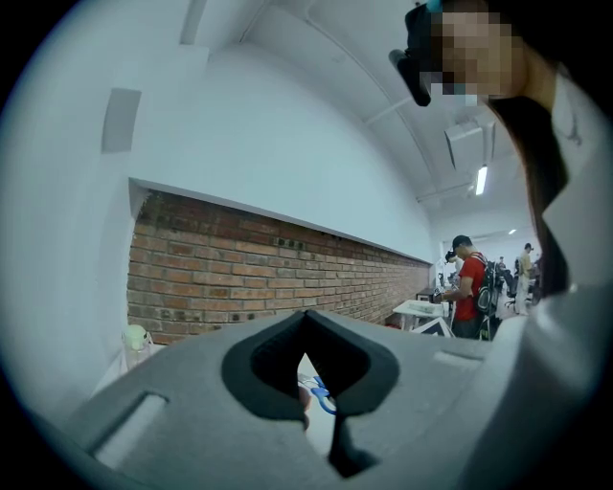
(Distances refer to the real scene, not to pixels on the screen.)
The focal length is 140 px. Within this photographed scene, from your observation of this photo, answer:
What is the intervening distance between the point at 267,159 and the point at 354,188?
74.8 centimetres

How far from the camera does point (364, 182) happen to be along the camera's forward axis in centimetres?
124.0

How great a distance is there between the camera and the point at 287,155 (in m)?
0.745

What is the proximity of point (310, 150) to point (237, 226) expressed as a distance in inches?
26.52

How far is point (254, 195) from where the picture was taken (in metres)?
0.612

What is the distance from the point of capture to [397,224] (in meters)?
1.644

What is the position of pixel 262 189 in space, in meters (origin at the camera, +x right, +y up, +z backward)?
(-0.206, 0.257, -0.640)

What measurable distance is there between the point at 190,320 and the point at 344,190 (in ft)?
3.966

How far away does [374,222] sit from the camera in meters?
1.253

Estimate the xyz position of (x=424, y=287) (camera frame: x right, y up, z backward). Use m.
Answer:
(3.078, -1.154, -3.072)

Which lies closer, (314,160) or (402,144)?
(314,160)

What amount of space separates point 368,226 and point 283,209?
2.601 feet

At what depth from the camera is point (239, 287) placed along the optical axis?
664mm

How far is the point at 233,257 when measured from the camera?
0.664m

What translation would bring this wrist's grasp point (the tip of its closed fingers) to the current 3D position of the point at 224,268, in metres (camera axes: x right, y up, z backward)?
(-0.401, -0.067, -0.524)

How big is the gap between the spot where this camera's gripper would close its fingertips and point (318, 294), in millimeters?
893

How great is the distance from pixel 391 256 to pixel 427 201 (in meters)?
3.099

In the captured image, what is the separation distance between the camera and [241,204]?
1.927 feet

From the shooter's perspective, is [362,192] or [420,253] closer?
[362,192]

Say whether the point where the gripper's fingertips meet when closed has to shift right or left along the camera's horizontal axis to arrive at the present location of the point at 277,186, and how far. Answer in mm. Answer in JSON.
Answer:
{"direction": "left", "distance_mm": 155}

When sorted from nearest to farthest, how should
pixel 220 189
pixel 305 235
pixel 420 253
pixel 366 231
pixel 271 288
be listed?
pixel 220 189
pixel 271 288
pixel 305 235
pixel 366 231
pixel 420 253

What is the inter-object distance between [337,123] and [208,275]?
5.232ft

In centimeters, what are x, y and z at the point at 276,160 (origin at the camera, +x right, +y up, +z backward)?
(-16.1, 44.2, -69.6)

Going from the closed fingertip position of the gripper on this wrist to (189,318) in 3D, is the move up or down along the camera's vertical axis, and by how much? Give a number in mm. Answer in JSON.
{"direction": "down", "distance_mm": 284}

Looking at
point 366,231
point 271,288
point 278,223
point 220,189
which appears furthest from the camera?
point 366,231

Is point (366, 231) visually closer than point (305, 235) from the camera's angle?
No

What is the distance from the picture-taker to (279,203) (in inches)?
26.94
